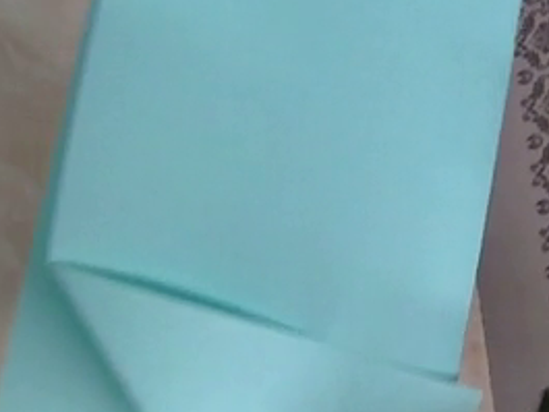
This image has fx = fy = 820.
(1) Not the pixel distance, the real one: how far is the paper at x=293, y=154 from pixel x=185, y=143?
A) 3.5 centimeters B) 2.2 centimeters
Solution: B) 2.2 centimeters
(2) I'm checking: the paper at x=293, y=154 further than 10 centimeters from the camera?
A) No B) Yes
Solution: B) Yes
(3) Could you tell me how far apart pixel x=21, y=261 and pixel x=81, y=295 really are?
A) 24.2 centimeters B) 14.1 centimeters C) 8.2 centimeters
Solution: B) 14.1 centimeters
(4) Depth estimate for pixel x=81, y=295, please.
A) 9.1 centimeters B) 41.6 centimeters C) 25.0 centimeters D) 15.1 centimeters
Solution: D) 15.1 centimeters
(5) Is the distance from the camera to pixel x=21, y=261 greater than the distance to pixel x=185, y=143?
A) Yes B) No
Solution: A) Yes
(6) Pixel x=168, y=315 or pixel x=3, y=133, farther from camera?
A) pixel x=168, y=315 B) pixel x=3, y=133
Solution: B) pixel x=3, y=133
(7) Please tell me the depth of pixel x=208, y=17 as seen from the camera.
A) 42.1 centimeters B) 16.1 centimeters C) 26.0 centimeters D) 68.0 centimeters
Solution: B) 16.1 centimeters
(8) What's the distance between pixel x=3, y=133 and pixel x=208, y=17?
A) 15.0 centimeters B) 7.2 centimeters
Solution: A) 15.0 centimeters
